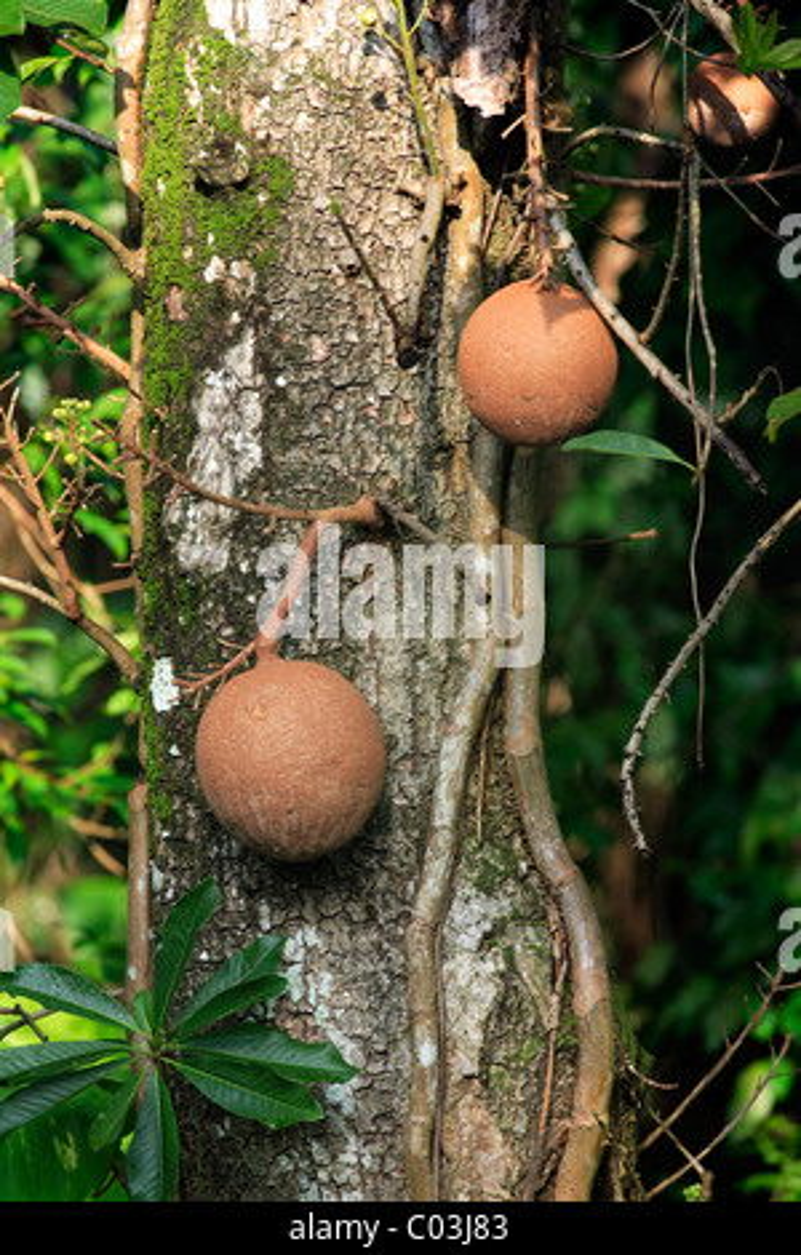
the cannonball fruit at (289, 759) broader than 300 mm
Nope
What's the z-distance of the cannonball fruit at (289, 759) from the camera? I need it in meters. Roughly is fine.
About 1.59 m
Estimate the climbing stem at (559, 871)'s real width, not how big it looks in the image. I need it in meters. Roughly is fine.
About 0.03 m
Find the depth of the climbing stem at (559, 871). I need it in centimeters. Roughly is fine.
About 174 cm
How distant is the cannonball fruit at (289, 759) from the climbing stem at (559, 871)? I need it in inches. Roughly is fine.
About 12 in
